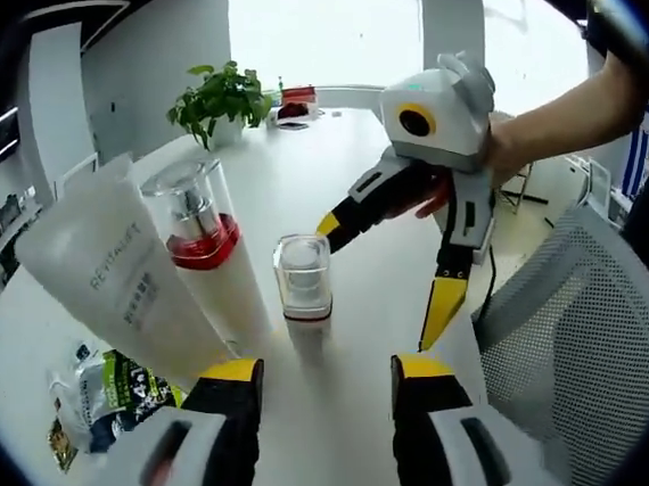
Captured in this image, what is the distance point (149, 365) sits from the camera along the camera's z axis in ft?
0.233

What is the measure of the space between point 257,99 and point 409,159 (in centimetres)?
73.6

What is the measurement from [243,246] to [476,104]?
17.5 cm

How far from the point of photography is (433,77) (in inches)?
4.68

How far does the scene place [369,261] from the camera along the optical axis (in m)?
0.292

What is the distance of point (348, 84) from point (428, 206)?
218.2 centimetres

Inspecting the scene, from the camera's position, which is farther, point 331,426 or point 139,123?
point 139,123

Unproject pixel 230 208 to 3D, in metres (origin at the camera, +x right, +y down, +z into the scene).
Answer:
(-0.054, -0.020, 0.132)

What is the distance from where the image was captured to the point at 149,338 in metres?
0.069

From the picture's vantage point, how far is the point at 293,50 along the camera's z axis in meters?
1.679

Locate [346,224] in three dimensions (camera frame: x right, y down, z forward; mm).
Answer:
(18, -15, 199)

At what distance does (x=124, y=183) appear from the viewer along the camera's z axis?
6.6 centimetres

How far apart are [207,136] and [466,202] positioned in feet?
2.806

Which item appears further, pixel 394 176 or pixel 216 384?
pixel 394 176

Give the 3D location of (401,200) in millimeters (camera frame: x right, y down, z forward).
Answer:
(66, -36, 198)

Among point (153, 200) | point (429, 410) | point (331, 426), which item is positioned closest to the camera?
point (429, 410)

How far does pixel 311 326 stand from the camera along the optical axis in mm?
135

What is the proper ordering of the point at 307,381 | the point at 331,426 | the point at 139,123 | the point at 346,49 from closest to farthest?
the point at 331,426, the point at 307,381, the point at 346,49, the point at 139,123

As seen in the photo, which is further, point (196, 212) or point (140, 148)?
point (140, 148)

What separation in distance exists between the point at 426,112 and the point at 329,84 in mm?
2242

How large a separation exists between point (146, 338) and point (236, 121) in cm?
87.7

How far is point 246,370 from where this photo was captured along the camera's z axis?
9.1 centimetres

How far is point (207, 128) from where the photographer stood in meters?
0.710
